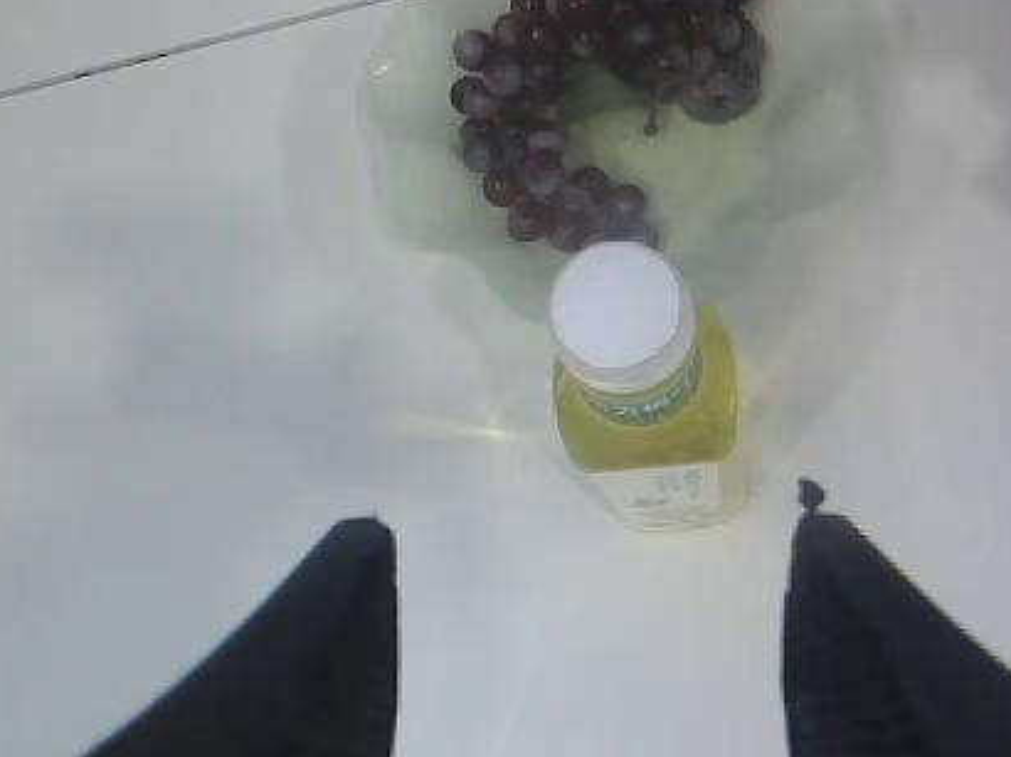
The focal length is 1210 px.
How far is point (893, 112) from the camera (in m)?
0.57
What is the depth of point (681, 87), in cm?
55.3
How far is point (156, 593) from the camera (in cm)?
54.8
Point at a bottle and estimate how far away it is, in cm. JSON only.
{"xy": [644, 373], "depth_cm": 33.7}
